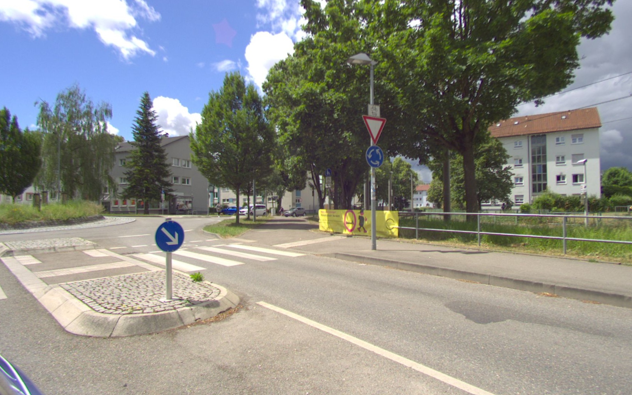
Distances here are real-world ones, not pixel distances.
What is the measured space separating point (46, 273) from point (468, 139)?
15.3m

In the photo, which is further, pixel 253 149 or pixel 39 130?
pixel 39 130

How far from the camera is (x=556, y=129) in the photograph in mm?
52610

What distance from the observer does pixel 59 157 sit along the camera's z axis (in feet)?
148

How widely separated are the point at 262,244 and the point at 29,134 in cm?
3768

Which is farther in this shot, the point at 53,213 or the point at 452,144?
the point at 53,213

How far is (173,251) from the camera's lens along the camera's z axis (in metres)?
11.5

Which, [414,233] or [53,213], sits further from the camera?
[53,213]

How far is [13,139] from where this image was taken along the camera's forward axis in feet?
118

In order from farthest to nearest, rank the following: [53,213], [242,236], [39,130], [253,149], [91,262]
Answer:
[39,130], [53,213], [253,149], [242,236], [91,262]

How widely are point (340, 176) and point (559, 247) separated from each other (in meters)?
19.0

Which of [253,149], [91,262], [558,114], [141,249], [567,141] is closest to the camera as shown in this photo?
[91,262]

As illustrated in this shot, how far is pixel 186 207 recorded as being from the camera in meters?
59.8

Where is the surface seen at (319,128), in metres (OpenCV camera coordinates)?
(0.14, -2.54, 14.07)

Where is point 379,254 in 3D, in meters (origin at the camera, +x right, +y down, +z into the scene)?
(1.52, 1.34, 8.86)

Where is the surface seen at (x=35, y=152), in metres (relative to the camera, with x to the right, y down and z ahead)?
(-28.93, -4.47, 37.84)

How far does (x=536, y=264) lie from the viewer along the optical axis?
724cm

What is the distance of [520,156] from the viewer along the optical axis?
55.4 meters

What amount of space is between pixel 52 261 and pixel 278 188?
178 feet

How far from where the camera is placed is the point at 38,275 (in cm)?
745

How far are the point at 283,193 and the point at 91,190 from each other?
93.5 feet

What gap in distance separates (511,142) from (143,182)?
53.1 meters

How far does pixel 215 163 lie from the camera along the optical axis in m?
20.5
